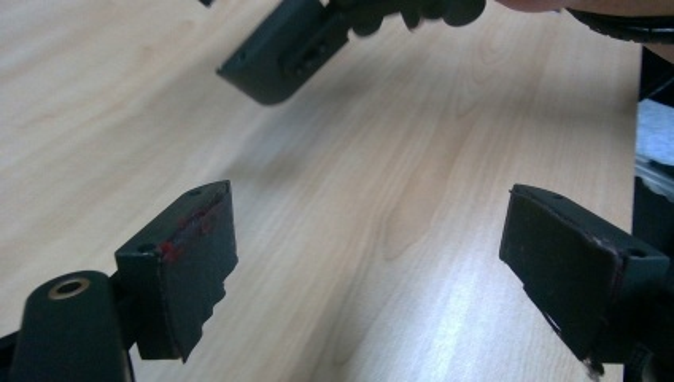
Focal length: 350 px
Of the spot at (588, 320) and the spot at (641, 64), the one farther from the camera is the spot at (641, 64).
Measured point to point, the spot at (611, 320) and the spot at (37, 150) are 0.26 m apart.
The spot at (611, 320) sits 0.07 m from the camera.
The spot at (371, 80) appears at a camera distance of 0.26 m.
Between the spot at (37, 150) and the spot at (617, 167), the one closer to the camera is the spot at (37, 150).
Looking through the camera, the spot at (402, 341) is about 0.16 m away.
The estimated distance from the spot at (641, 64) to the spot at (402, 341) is 0.36 m.
